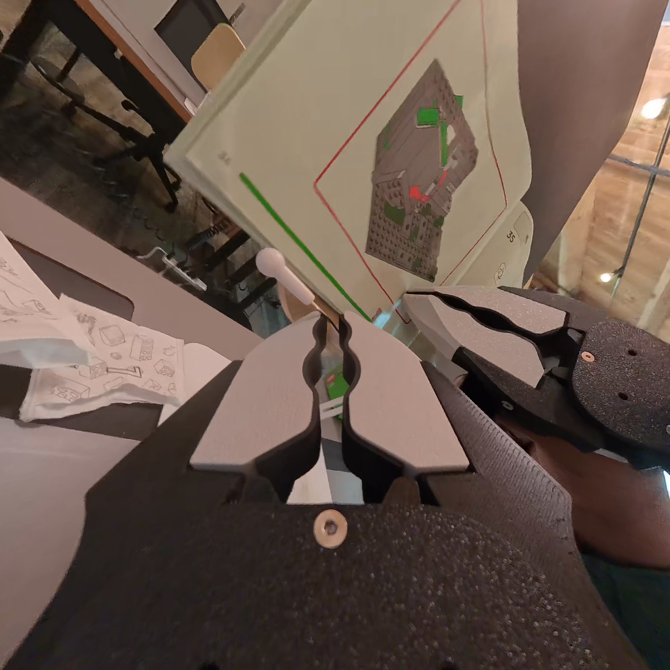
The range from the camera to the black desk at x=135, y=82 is 39.8 in.
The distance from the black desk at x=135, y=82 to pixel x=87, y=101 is 52.4 in.
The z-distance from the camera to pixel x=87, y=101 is 71.3 in.
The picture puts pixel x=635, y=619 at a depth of 6.0 in.
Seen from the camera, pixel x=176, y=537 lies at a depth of 1.9 in.
